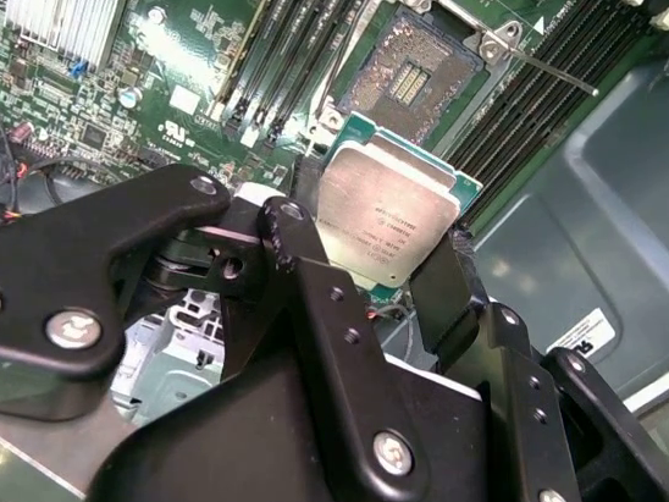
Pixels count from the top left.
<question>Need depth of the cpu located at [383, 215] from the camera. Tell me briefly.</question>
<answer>Relative to the camera, the cpu located at [383, 215] sits at a depth of 0.14 metres.</answer>
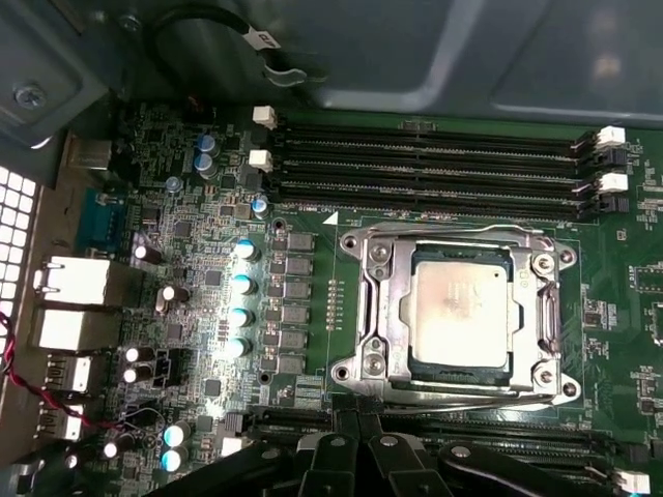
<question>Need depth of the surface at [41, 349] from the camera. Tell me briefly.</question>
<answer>Relative to the camera, the surface at [41, 349] sits at a depth of 0.15 metres.</answer>
